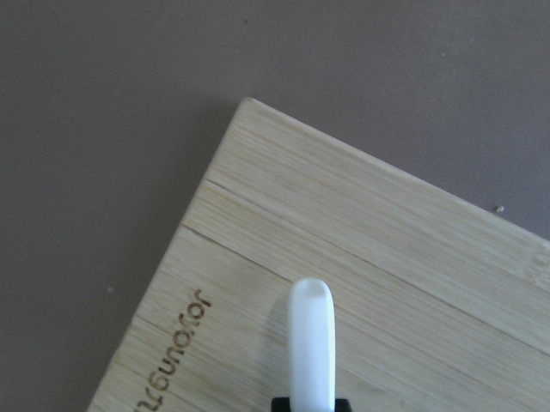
* **estimated depth of the handle:** 152 millimetres
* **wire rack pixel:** No wire rack in this image
* **point-to-point distance the spot at pixel (244, 182)–the spot at pixel (68, 285):** 104 millimetres
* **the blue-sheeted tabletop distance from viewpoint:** No blue-sheeted tabletop visible
* **real distance the spot at pixel (326, 142) to the spot at pixel (64, 69):** 137 millimetres
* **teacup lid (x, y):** Not in the image
